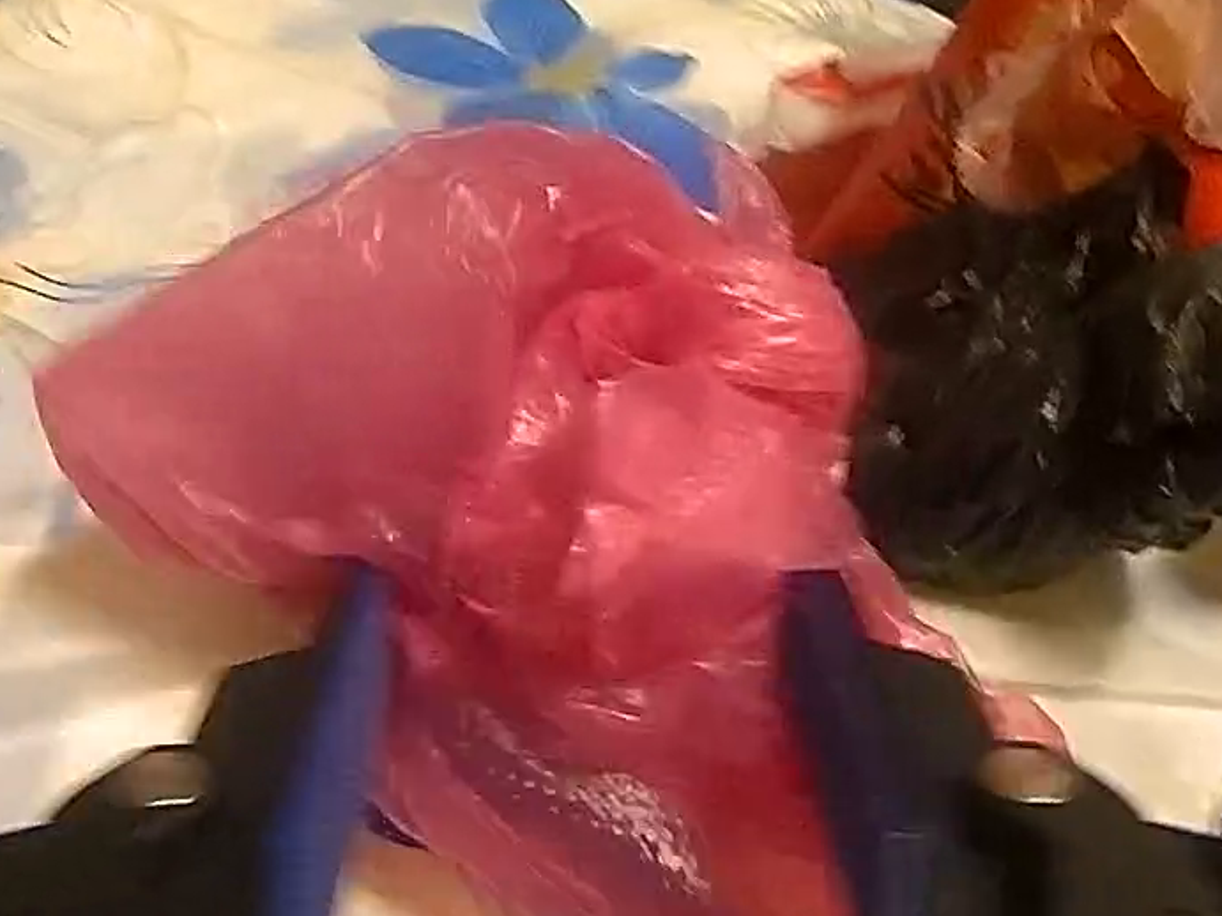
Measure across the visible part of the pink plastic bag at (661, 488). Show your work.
Physical size ≈ 6.8 cm
Opposite edges: (386, 752), (845, 312)
Apparent size = sqrt((845 - 386)^2 + (752 - 312)^2) = 636 px
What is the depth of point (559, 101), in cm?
26.1
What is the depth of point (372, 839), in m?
0.118
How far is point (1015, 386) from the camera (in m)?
0.162
